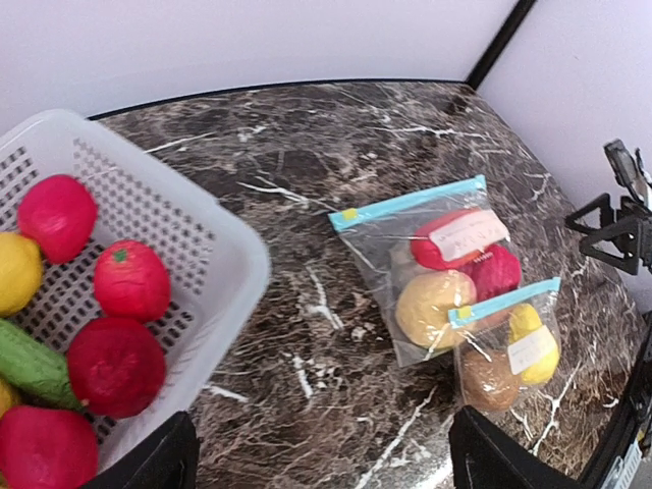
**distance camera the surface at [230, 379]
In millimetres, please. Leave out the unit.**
272

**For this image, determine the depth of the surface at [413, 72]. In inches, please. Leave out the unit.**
26.4

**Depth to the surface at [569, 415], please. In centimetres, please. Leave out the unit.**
34.0

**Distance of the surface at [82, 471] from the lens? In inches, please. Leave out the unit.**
6.0

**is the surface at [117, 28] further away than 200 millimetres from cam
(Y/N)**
Y

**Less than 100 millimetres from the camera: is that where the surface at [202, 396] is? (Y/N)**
N

